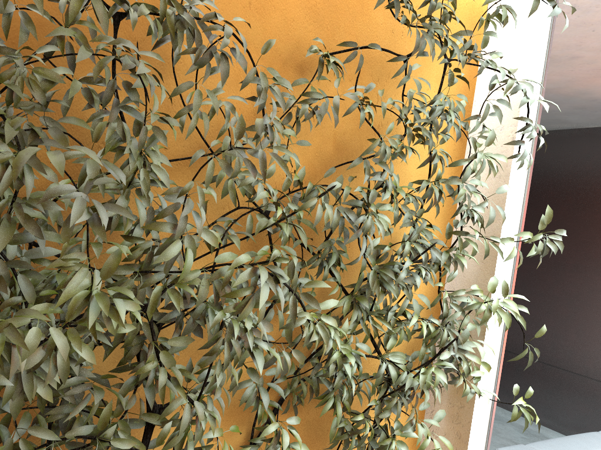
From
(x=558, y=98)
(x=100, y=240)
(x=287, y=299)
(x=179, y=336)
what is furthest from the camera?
(x=558, y=98)

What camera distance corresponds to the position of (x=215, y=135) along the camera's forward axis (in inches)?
67.3

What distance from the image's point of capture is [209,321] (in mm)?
1376

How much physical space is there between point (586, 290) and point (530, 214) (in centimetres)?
99

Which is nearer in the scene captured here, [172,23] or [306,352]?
[172,23]

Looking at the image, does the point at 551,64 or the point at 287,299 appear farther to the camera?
the point at 551,64

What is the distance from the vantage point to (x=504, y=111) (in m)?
2.24

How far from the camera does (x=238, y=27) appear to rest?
1721 mm

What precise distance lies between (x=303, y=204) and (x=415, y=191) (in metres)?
0.64

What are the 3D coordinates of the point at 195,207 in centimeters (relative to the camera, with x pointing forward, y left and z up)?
(169, 34, 6)

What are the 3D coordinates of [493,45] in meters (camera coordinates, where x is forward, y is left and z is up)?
(2.33, -0.86, 0.80)

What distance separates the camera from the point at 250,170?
3.99ft

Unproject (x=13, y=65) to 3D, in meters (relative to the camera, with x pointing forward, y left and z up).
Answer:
(1.18, 0.65, 0.36)

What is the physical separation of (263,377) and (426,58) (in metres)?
1.45

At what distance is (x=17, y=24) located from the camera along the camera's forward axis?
1376 millimetres

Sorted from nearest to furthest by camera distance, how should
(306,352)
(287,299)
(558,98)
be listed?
(287,299)
(306,352)
(558,98)

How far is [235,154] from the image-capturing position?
1230 millimetres

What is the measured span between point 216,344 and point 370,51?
133 cm

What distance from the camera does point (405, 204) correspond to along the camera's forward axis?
1.93 meters

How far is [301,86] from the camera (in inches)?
73.8

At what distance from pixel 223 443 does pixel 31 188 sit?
3.80ft

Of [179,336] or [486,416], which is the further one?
[486,416]

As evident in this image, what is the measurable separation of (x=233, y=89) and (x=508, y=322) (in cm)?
128
